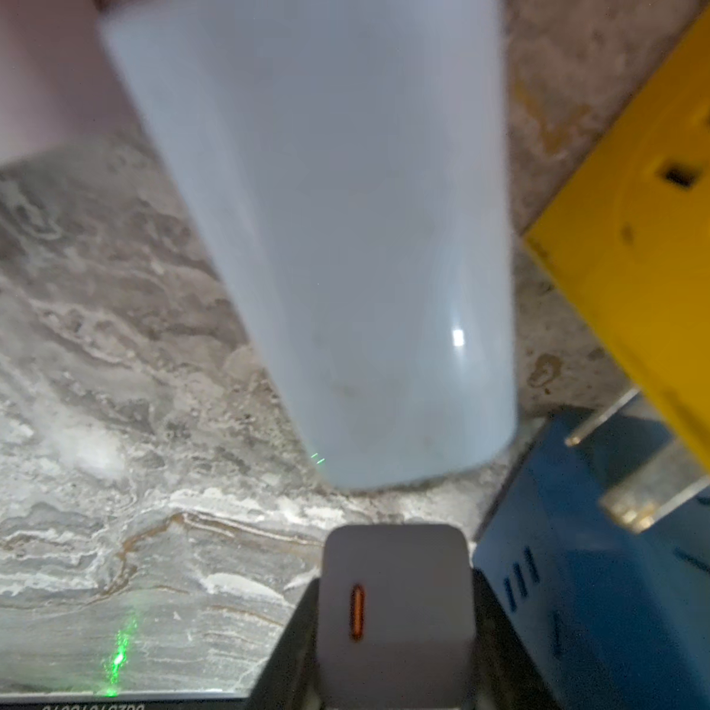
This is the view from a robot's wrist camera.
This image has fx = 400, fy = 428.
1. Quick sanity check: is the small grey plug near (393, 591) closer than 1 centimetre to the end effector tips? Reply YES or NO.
NO
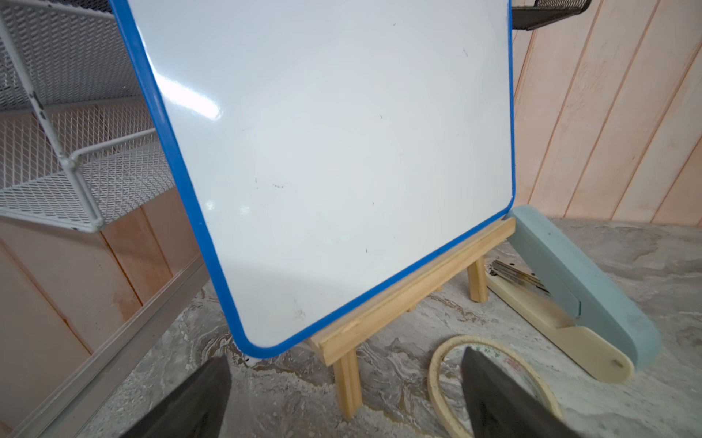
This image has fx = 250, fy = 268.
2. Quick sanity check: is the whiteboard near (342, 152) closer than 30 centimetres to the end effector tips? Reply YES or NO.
YES
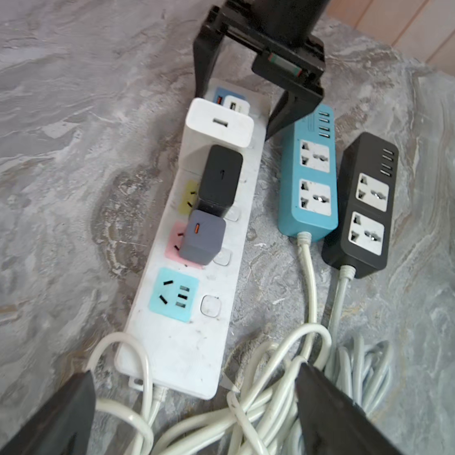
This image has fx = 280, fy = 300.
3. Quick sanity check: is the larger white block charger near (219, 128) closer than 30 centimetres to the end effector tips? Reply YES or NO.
YES
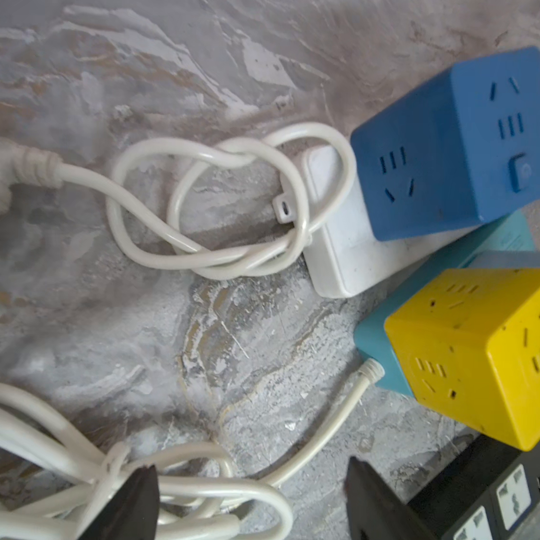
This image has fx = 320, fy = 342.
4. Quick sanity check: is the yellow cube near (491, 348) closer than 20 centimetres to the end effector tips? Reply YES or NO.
YES
